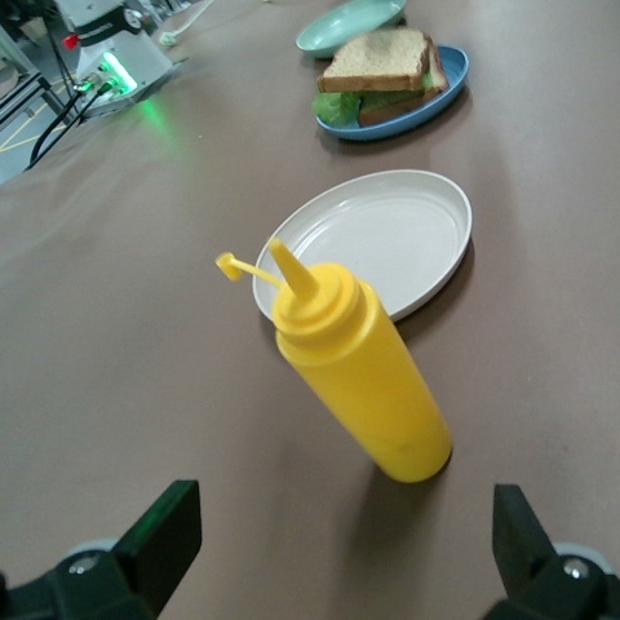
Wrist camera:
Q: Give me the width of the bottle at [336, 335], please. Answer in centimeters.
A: 4.5 cm
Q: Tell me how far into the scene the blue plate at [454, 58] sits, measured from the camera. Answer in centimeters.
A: 62.2 cm
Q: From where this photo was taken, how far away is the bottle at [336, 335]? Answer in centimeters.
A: 19.6 cm
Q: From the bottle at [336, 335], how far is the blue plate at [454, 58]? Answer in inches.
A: 21.5 in
